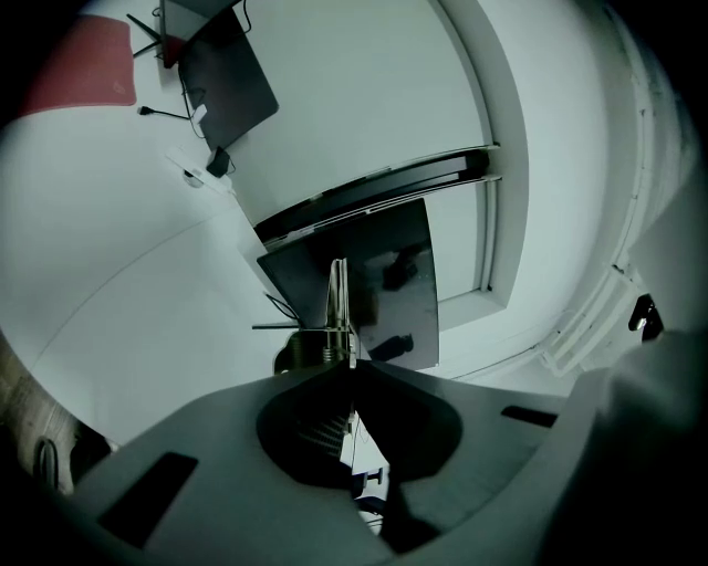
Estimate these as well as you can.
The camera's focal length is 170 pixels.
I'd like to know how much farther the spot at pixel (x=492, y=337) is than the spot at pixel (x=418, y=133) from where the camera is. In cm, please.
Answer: around 53.9 cm
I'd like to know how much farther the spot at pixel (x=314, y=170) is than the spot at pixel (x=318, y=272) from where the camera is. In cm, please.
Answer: around 18.7 cm
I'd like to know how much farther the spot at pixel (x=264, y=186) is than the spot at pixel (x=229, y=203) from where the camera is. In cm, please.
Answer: around 15.6 cm
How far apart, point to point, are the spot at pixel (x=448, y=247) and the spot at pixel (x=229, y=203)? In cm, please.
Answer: around 94.7 cm
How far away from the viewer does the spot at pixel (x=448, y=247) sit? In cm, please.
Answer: around 79.4 cm
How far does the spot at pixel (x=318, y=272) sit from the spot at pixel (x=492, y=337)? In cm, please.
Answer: around 137.5 cm
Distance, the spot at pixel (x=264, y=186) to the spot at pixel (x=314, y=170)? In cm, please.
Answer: around 20.7 cm
